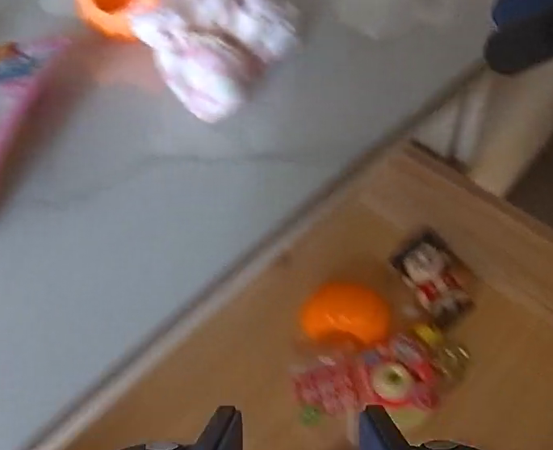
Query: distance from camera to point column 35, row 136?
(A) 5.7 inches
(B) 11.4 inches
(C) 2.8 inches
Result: B
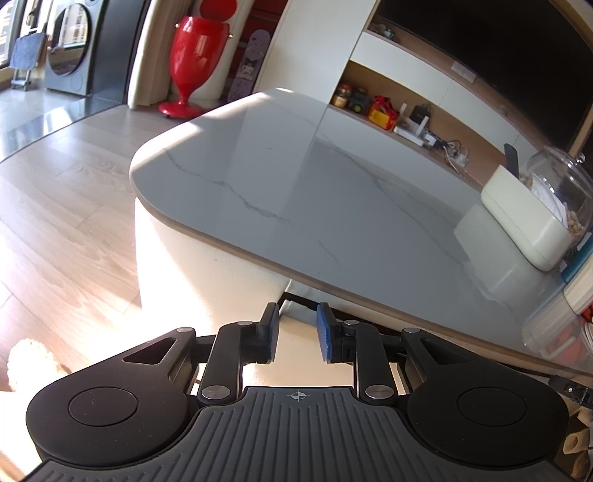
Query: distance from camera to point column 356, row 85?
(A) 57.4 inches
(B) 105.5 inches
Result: A
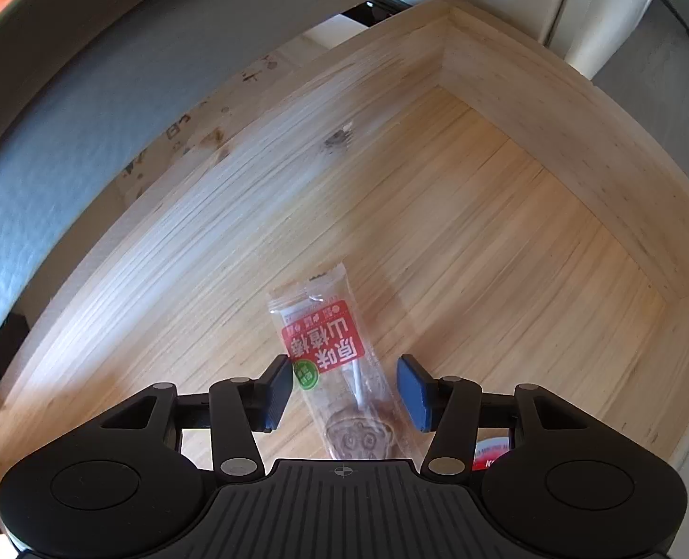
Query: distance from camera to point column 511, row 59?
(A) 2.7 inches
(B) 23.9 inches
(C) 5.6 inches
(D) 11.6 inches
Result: C
